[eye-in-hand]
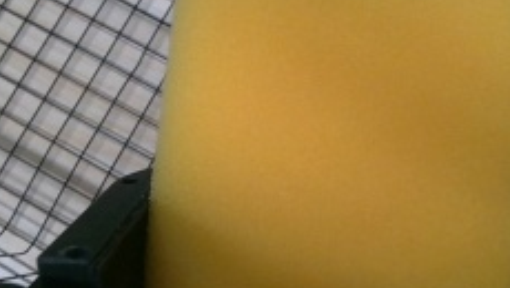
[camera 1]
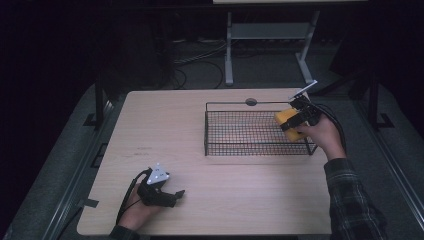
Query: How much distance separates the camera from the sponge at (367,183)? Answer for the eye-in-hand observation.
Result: approx. 7.5 centimeters
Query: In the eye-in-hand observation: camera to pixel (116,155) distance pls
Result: approx. 19.8 centimeters
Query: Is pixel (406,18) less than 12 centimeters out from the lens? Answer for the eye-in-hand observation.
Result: yes
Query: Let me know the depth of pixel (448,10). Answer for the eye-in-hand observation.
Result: approx. 7.4 centimeters
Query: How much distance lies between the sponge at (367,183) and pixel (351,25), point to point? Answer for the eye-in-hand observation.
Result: approx. 2.5 centimeters
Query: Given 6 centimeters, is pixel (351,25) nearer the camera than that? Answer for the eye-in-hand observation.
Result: no
